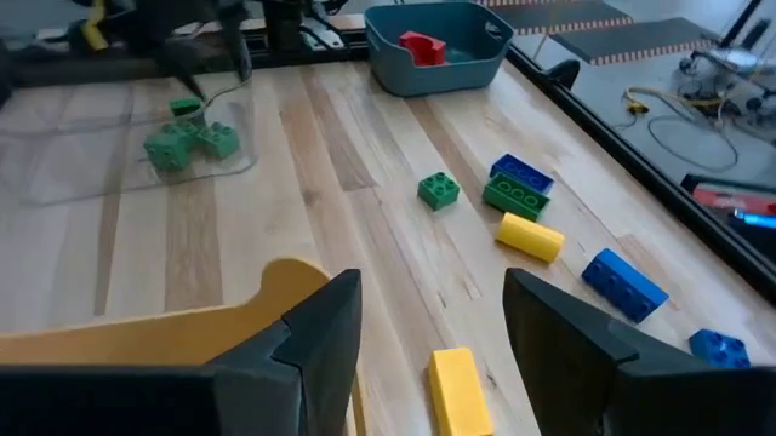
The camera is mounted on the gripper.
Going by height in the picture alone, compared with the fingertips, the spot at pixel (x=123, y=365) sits lower.
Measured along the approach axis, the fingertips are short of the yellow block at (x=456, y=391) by 0.114m.
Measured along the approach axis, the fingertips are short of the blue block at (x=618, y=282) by 0.212m.
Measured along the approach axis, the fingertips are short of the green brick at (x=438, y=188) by 0.308m.
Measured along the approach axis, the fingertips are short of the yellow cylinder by 0.256m.
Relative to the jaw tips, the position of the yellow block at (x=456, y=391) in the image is lower.
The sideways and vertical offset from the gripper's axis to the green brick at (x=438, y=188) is 0.037m right and 0.059m down.
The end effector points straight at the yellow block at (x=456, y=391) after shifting 0.033m right and 0.148m down.
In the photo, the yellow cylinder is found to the right of the gripper.
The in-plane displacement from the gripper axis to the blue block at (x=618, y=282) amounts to 0.191m right and 0.119m down.
